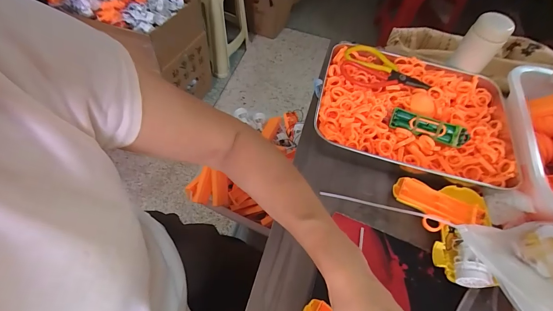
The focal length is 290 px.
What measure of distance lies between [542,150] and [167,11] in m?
1.170

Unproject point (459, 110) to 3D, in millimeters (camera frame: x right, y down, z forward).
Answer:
(317, -78, 508)

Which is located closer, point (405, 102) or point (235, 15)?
point (405, 102)

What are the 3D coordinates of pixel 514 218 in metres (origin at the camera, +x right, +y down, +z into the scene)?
(0.336, 0.089, 0.413)

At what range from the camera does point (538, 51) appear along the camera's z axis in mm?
798

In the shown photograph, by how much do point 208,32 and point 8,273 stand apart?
1.427 metres

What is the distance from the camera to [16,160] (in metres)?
0.171

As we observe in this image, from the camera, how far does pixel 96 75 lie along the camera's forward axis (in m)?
0.198

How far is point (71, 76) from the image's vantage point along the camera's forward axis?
0.187 metres

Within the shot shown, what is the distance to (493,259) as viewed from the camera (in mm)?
343

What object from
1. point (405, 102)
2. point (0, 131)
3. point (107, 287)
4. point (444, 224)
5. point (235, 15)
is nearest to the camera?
point (0, 131)

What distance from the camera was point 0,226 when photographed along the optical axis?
16.1 cm

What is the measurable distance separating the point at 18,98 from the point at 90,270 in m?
0.127

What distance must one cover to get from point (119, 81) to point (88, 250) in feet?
0.408

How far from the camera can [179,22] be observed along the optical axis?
3.734 ft

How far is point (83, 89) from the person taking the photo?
0.635 feet

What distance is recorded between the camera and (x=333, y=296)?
0.245 meters

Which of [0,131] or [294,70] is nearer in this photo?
[0,131]

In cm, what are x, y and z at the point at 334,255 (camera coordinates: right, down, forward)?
(5.1, 8.7, 25.5)

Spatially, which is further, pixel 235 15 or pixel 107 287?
pixel 235 15

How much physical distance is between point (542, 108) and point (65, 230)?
0.654m

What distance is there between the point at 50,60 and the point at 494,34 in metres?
0.596

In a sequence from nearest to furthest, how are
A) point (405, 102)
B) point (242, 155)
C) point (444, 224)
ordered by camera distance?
point (242, 155) → point (444, 224) → point (405, 102)
